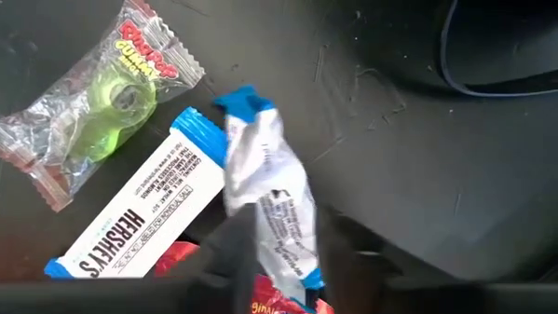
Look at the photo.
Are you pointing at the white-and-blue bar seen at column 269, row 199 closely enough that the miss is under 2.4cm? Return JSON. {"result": true}
